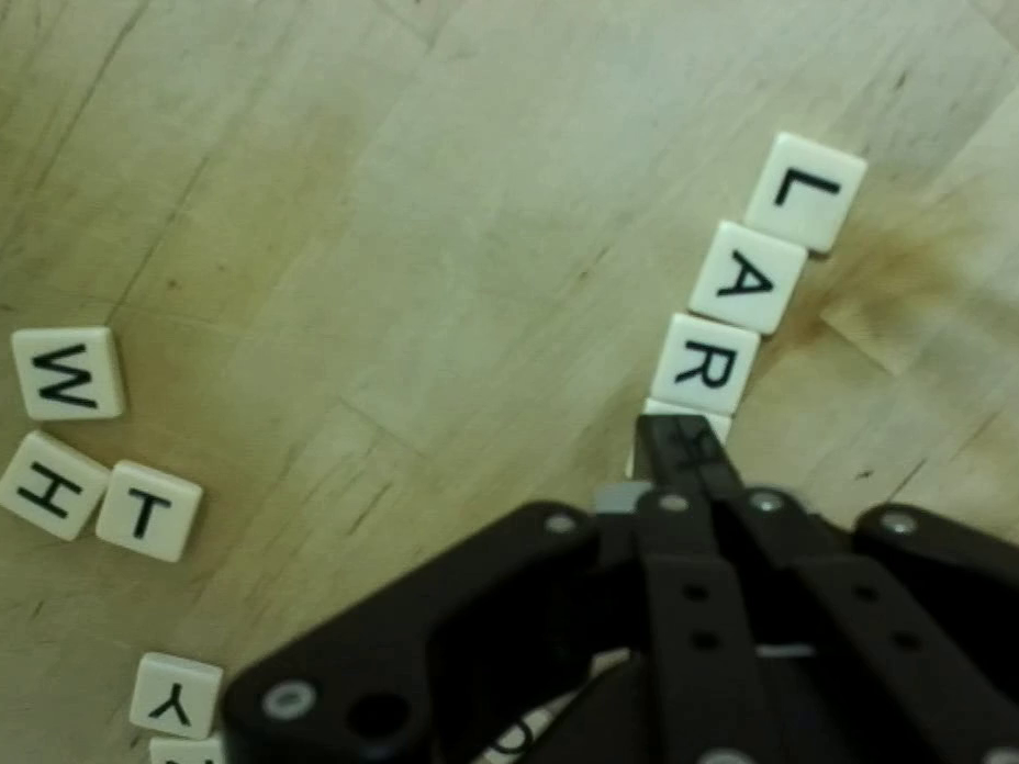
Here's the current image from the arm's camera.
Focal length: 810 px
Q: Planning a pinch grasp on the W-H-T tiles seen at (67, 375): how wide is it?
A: ~0.8 inches
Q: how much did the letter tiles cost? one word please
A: unknown
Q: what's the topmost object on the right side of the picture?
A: a letter tile with an l on it
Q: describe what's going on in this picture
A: a black gripper reaches in from the bottom over a light, scratched wooden surface. cream letter tiles with black letters are scattered around, some lined up in a row on the right and others loosely grouped on the left. the gripper's tip is over a tile at the lower end of the row, covering part of it.
